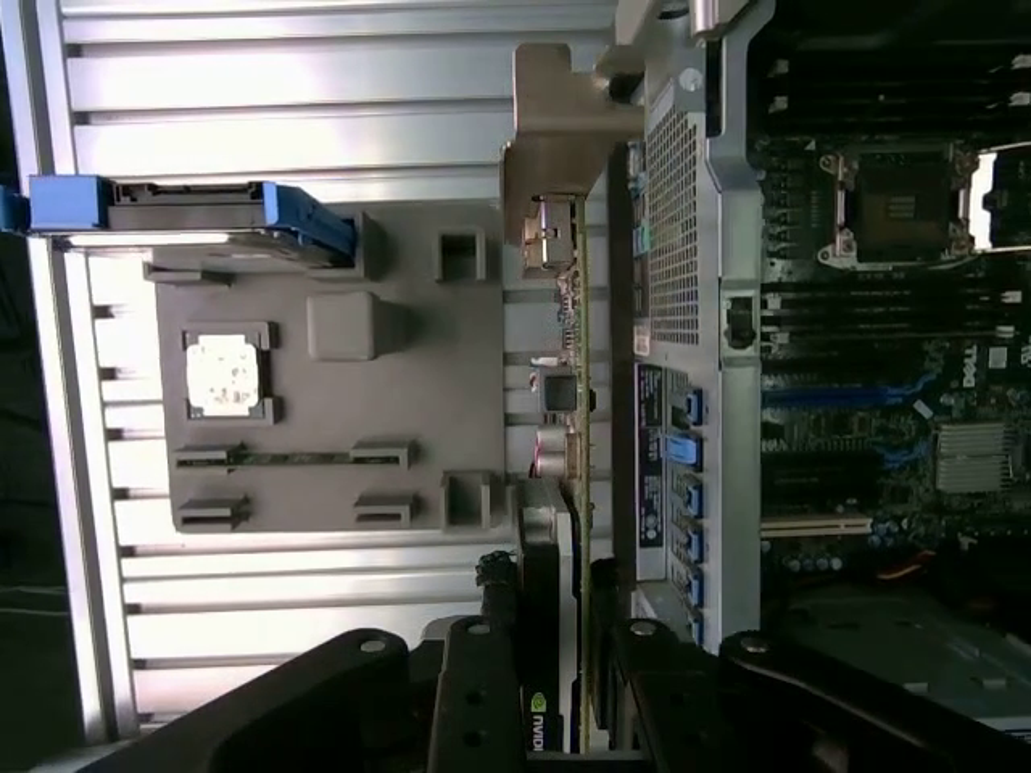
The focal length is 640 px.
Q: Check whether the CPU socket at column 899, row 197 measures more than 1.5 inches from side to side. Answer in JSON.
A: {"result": true}
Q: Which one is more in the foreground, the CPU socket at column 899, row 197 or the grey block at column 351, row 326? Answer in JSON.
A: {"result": "grey block"}
